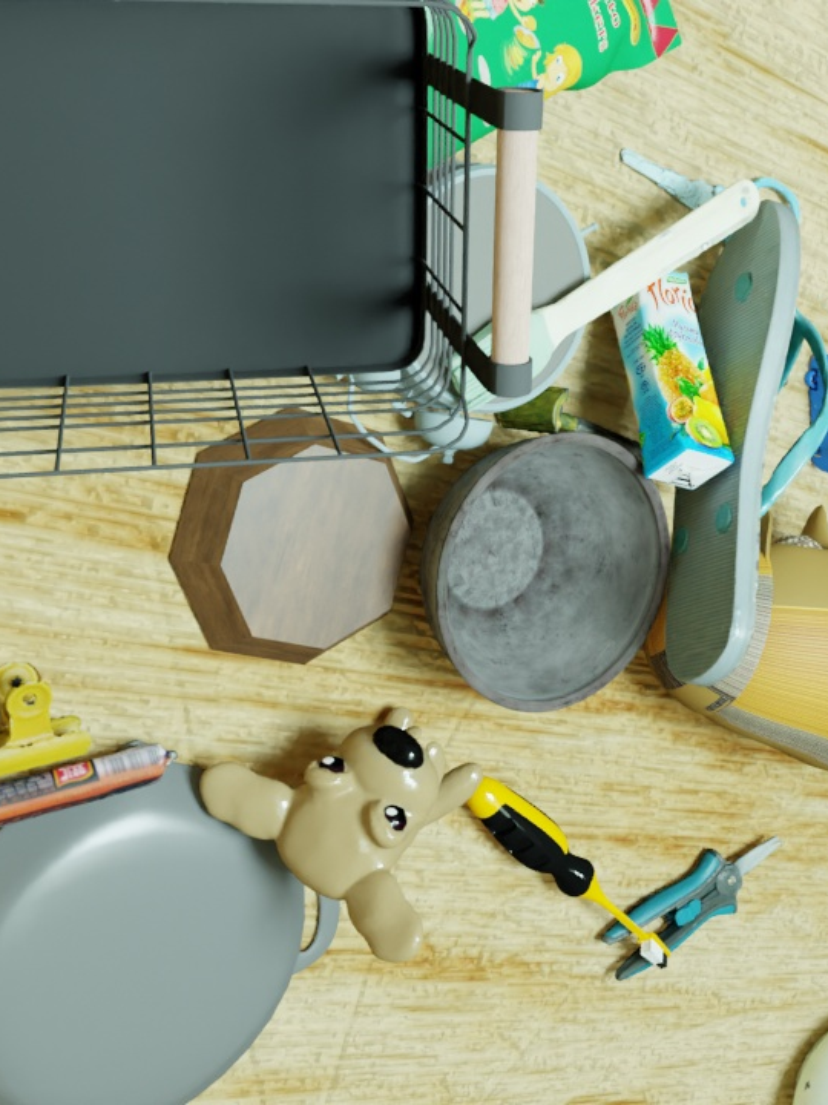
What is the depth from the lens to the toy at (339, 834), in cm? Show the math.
Edges: (206, 767), (418, 948)
Physical span across the line of sight ≈ 13.9 cm
Span in the image = sqrt((418 - 206)^2 + (948 - 767)^2) = 279 px
Focal length ≈ 1410 px
Depth = focal length * physical span / span in the image = 1410 * 13.9 / 279 = 70.2 cm
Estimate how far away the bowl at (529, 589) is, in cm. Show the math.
Edges: (548, 434), (547, 711)
Physical span across the line of sight ≈ 14.5 cm
Span in the image = sqrt((548 - 547)^2 + (711 - 434)^2) = 277 px
Depth = focal length * physical span / span in the image = 1410 * 14.5 / 277 = 73.8 cm
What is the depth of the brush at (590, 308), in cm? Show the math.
Edges: (466, 405), (748, 181)
Physical span across the line of sight ≈ 18.2 cm
Span in the image = sqrt((748 - 466)^2 + (405 - 181)^2) = 360 px
Depth = focal length * physical span / span in the image = 1410 * 18.2 / 360 = 71.3 cm
